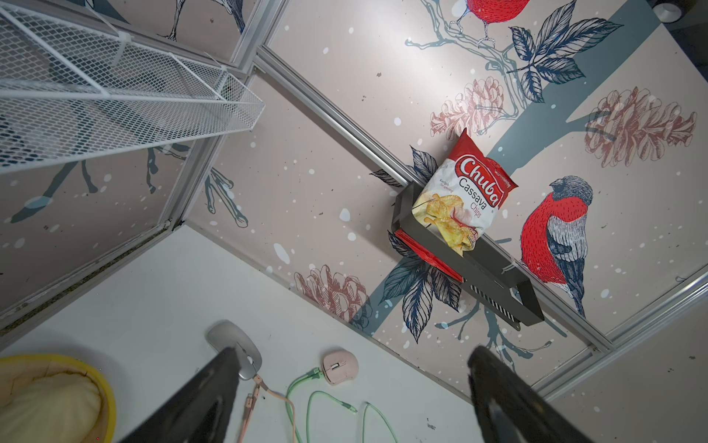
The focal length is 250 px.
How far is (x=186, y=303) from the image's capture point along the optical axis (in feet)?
1.543

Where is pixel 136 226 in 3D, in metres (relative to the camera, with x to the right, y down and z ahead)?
(-0.468, 0.021, 0.537)

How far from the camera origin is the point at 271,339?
530 millimetres

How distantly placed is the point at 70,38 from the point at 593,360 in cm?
122.9

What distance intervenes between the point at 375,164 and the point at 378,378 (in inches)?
20.12

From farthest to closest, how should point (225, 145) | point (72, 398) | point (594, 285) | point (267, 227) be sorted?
point (594, 285), point (267, 227), point (225, 145), point (72, 398)

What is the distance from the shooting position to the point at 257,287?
0.607 meters

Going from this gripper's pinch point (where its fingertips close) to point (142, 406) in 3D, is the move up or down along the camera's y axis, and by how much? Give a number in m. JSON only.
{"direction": "down", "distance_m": 0.188}

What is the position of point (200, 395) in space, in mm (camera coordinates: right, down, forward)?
(-44, 48, 72)

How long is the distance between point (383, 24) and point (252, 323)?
0.635m

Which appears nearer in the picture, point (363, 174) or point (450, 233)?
point (450, 233)

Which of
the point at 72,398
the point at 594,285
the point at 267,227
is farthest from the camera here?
the point at 594,285

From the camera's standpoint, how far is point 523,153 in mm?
591

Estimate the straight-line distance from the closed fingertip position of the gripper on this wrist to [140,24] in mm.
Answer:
410

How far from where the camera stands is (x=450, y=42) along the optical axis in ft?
1.677

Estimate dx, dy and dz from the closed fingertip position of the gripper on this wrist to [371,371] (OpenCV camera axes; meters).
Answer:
(0.050, 0.327, 0.552)

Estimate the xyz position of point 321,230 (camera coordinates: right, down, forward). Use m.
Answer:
(-0.083, 0.034, 0.664)

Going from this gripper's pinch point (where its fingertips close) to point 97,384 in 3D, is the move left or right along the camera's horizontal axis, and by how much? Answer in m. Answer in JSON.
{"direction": "left", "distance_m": 0.287}

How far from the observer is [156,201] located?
1.813ft

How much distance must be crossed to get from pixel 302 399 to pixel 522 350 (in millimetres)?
720

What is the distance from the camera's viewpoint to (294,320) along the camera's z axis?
23.88 inches

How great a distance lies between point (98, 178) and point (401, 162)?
0.522 m

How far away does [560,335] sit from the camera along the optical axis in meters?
0.767

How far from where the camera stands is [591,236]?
65.6cm

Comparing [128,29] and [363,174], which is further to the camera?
[363,174]

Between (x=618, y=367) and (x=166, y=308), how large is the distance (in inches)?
45.52

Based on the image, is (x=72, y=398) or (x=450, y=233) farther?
(x=450, y=233)
